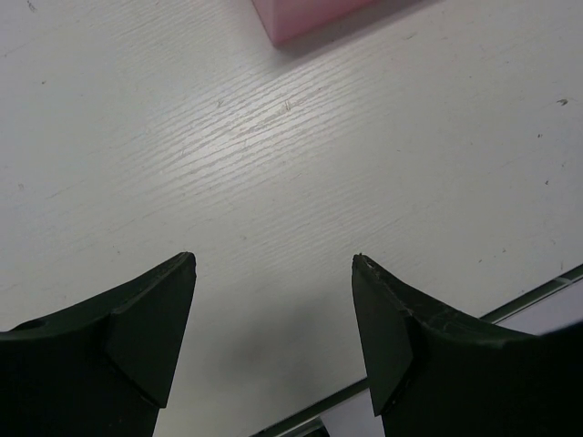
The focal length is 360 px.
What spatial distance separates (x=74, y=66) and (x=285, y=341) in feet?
0.81

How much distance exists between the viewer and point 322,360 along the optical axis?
0.851 ft

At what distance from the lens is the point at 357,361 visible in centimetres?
26.0

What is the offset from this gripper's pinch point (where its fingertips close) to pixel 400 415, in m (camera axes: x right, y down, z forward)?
(0.033, 0.030, -0.064)

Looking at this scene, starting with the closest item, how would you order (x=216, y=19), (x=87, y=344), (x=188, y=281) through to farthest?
(x=87, y=344) < (x=188, y=281) < (x=216, y=19)

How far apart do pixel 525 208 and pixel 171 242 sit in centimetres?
25.9

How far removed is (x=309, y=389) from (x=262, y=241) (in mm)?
113

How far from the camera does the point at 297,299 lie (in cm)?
25.8

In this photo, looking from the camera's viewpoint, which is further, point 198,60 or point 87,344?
point 198,60

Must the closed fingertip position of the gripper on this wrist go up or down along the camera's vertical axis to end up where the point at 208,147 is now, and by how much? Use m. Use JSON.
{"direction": "up", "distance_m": 0.069}

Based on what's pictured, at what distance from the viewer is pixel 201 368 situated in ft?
0.84

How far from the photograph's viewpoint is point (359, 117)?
0.26 meters

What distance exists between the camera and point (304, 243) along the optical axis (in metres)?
0.26

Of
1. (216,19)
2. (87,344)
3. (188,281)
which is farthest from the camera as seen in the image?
(216,19)

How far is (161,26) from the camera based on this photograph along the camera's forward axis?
0.25 metres

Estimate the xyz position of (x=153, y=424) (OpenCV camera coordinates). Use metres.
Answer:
(-0.040, 0.061, 0.107)

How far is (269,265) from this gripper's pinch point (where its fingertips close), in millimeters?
108

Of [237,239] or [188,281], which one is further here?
[237,239]

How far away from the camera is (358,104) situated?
255 millimetres

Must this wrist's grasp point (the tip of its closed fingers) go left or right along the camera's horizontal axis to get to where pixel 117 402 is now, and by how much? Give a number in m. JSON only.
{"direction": "left", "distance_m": 0.034}

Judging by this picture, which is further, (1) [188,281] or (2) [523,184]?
(2) [523,184]

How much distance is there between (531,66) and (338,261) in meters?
0.20

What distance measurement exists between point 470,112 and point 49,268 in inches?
12.69

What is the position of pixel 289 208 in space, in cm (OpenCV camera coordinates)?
(0.3, -0.9, 25.5)

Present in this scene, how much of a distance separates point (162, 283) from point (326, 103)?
7.42 inches

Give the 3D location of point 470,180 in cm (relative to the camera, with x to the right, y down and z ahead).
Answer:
(13.6, -3.0, 25.9)

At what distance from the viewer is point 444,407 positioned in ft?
0.21
